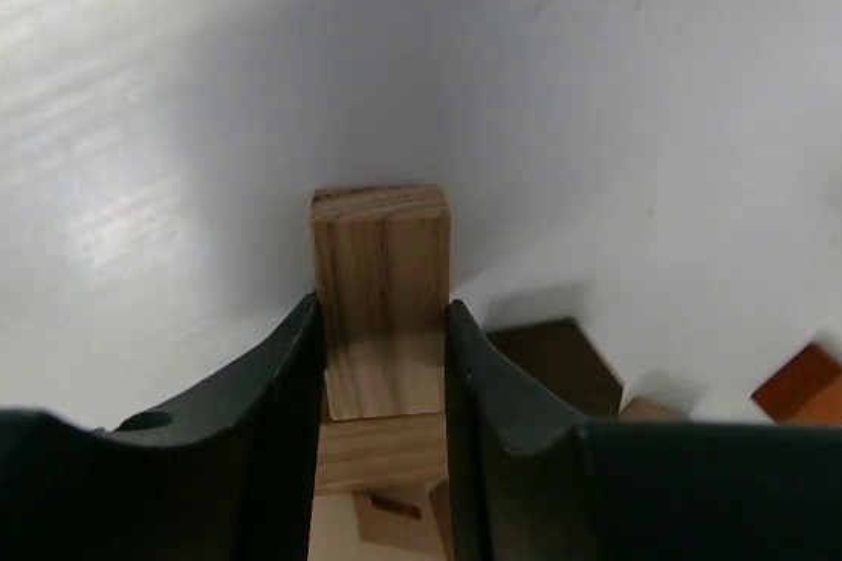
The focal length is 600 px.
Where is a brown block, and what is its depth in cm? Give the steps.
Position in the image: (379, 239)
Edge pixels: (321, 305), (448, 300)
Size in pixels = sqrt((448 - 321)**2 + (305 - 300)**2) = 127 px
Real size ~ 2.8 cm
Distance from the camera = focal length * real size / size in pixels = 600 * 2.8 / 127 = 13.2 cm
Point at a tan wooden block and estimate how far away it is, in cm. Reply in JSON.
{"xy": [376, 548], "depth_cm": 16.4}
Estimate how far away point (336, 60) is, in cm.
11.9
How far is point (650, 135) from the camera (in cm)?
14.5
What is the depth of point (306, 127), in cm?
12.5
